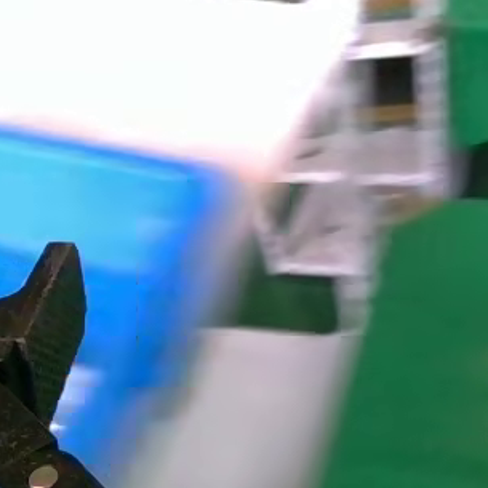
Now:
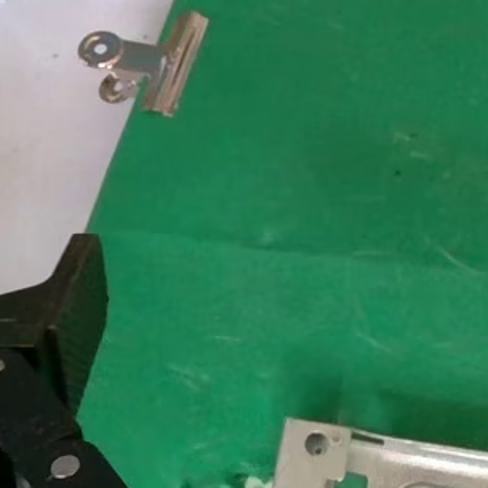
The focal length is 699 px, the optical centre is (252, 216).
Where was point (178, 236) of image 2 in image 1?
out of view
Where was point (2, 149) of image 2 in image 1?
out of view
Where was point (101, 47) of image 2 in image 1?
out of view
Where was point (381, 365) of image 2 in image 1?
out of view
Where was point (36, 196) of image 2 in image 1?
out of view
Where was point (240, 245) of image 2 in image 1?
out of view
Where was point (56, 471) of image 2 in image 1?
on the gripper
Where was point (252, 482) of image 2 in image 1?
out of view
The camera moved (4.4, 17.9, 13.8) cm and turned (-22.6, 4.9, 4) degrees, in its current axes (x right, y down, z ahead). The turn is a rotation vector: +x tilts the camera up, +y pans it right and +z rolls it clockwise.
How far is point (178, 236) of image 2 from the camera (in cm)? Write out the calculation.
Match in image 1: out of view, so can't triangulate
Depth by eye ≈ 32.5 cm
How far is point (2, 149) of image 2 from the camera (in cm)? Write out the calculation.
Match in image 1: out of view, so can't triangulate
Depth by eye ≈ 53.1 cm
